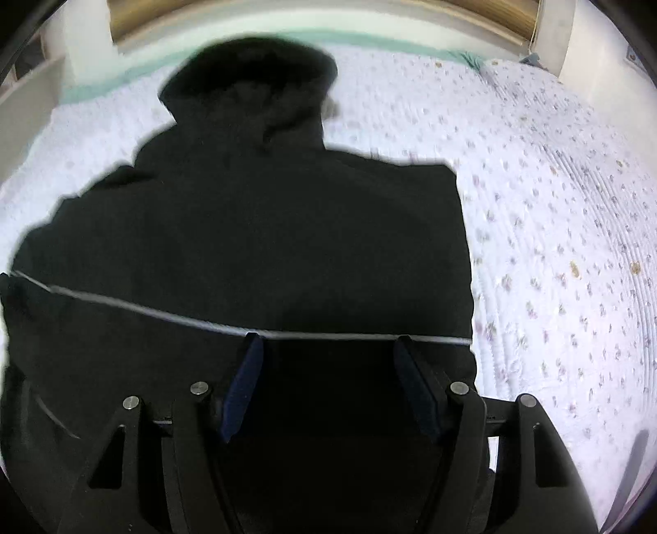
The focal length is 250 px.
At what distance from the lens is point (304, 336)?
0.427 feet

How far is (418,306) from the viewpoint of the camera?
137 mm

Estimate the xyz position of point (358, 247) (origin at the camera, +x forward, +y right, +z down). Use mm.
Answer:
(149, 17, -18)

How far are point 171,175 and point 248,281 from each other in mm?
128

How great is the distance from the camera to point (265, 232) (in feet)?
0.500

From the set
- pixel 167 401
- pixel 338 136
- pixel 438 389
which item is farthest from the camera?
pixel 338 136

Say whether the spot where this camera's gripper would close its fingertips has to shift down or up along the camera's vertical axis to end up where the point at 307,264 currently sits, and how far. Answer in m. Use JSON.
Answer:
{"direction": "up", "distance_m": 0.044}

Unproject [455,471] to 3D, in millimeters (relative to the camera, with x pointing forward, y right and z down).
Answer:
(40, 30, 45)

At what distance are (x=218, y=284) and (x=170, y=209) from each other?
78mm

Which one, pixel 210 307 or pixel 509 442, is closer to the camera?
pixel 509 442

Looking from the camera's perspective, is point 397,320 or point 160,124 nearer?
point 397,320

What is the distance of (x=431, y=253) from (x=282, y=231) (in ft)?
0.308

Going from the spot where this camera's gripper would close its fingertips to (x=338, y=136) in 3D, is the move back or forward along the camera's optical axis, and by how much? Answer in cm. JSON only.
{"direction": "forward", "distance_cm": 14.6}

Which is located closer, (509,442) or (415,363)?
(509,442)

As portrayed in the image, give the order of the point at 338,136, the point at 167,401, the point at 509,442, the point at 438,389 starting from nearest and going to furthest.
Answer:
the point at 509,442
the point at 438,389
the point at 167,401
the point at 338,136

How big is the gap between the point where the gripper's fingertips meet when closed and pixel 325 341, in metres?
0.004

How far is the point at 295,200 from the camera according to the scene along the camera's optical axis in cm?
16.1

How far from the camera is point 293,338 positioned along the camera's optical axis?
0.130 metres

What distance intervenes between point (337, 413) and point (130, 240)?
183 millimetres

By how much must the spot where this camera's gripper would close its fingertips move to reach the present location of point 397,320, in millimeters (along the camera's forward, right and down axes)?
(4, 36, -13)

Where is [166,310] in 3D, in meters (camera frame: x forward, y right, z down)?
(0.133, -0.101, 0.021)

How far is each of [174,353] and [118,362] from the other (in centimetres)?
5.1

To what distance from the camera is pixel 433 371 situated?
8.5cm

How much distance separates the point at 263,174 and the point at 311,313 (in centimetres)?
10.8

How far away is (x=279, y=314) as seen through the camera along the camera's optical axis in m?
0.135

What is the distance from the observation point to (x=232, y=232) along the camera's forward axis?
15.2cm

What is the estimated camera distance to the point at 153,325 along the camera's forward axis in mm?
129
